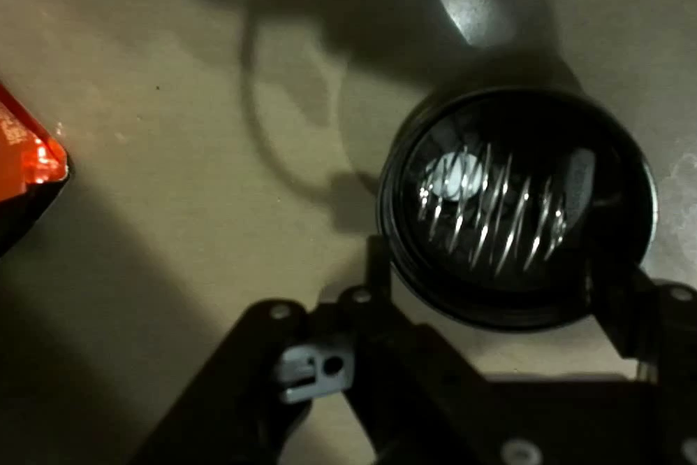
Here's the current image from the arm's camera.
[request] What width must the gripper clear to close on the black shaker lid? Answer in cm. Reply in plain English.
[reply] Somewhere near 9.4 centimeters.
[request] depth of the black shaker lid
Answer in cm. Reply in plain English.
[reply] Somewhere near 19.9 centimeters.
